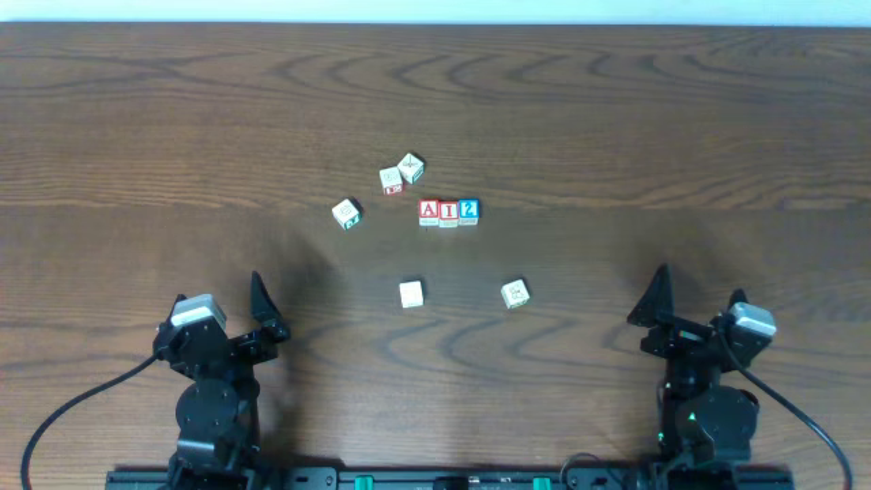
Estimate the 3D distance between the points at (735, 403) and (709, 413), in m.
0.028
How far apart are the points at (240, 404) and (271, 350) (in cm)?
12.4
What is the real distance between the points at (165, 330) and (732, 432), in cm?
59.8
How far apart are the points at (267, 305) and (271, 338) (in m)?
0.055
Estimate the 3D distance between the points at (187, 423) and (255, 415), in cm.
10.2
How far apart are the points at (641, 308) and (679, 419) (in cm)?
14.9
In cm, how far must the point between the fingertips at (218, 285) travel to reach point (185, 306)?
4.7
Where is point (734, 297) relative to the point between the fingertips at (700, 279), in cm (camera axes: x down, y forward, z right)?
2.2, 0.2, 4.2
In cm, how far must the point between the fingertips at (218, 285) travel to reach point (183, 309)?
5.0
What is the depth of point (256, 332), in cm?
67.9
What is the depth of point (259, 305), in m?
0.695
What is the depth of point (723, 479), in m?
0.636
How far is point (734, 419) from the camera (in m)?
0.585
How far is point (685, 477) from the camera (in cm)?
64.0
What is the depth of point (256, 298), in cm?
70.5
